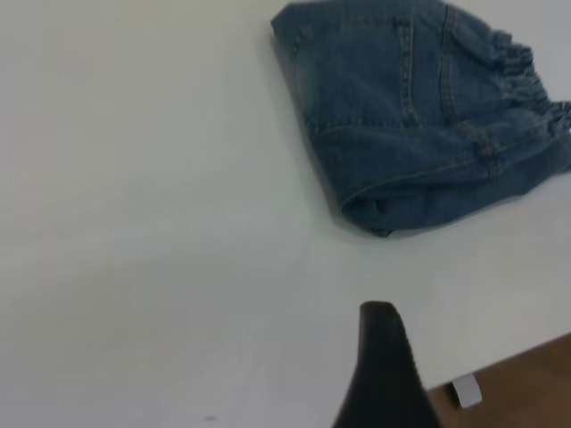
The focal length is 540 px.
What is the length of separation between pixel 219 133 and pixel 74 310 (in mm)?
208

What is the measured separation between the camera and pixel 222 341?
43.8cm

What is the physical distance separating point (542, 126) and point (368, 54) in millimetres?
173

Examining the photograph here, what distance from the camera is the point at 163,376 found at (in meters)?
0.417

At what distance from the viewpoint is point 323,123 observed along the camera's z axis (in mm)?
504

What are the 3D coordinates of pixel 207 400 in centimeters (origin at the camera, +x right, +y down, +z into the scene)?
(-6.4, 13.7, 41.6)

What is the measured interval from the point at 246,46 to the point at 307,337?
31.6 centimetres

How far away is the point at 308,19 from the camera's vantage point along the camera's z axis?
54.5 cm

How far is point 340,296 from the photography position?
0.475 meters

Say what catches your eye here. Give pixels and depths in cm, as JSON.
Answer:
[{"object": "pants", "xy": [419, 116], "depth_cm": 51.8}]

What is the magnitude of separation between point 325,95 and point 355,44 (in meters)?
0.062

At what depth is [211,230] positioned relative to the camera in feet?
1.575

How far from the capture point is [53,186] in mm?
466

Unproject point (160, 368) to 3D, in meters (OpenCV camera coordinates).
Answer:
(-0.100, 0.113, 0.419)

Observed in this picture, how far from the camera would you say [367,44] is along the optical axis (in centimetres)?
52.8
